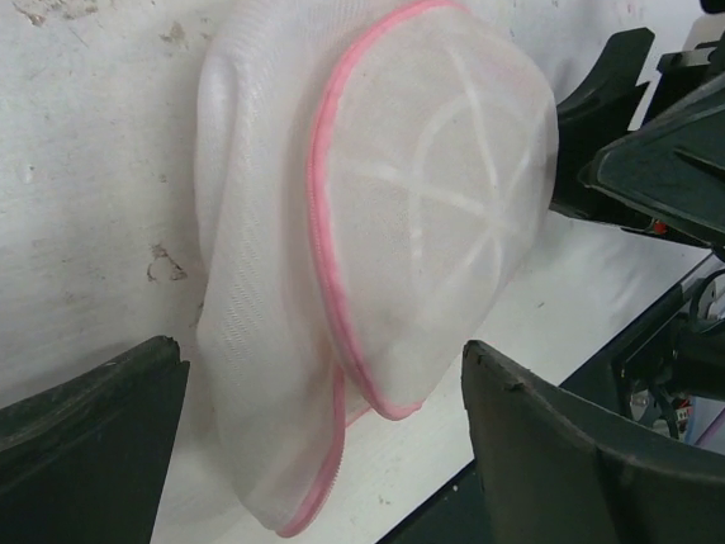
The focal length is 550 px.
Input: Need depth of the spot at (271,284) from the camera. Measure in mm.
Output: 151
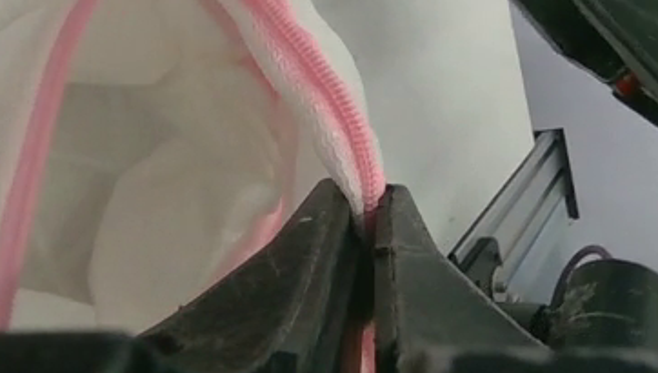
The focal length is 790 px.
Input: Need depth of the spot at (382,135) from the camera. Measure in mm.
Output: 458
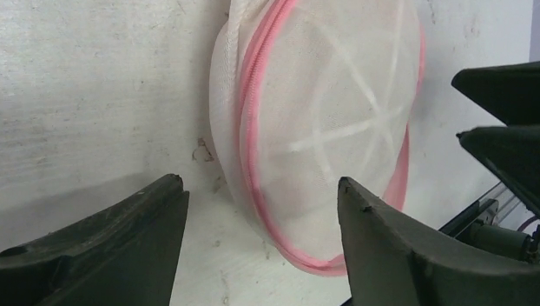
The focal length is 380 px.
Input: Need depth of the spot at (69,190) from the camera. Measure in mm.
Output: 151
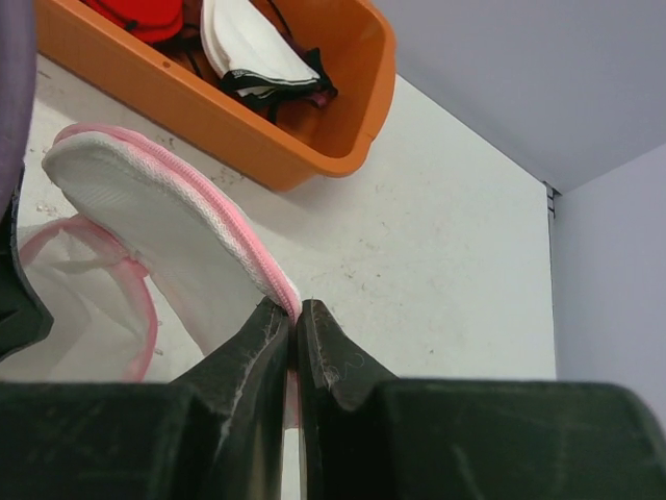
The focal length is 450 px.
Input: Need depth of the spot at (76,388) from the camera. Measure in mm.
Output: 32
